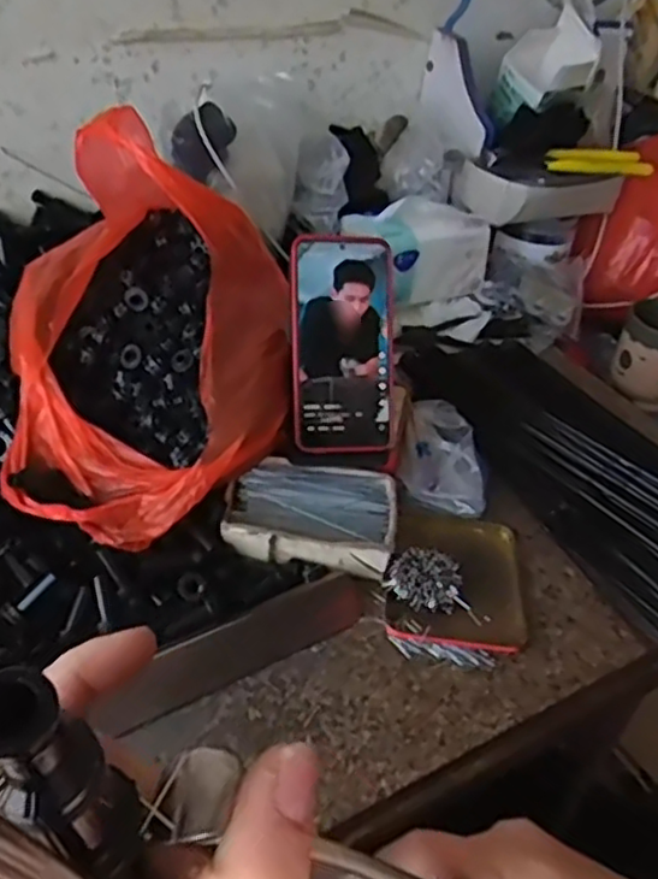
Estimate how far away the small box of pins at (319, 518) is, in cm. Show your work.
Opposite edges: (228, 501), (397, 529)
True span across the view ≈ 13.1 cm
Span in pixels = √((397 - 228)² + (529 - 501)²) = 171 px
Focal length ≈ 780 px
Distance from the camera = focal length · true span / span in pixels = 780 · 13.1 / 171 = 59.8 cm
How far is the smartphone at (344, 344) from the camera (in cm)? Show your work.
Opposite edges: (340, 236), (347, 454)
True span across the view ≈ 16.8 cm
Span in pixels = √((347 - 340)² + (454 - 236)²) = 218 px
Distance from the camera = focal length · true span / span in pixels = 780 · 16.8 / 218 = 60.1 cm
